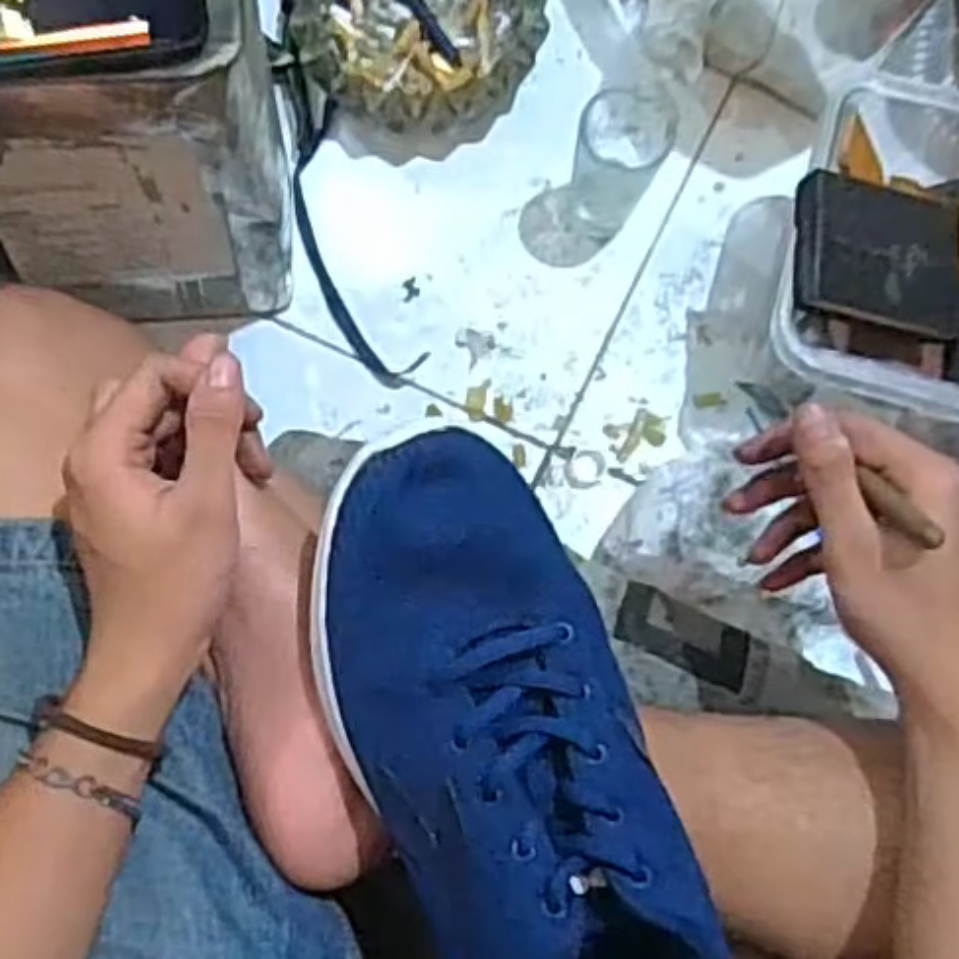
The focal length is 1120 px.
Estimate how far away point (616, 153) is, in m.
0.604
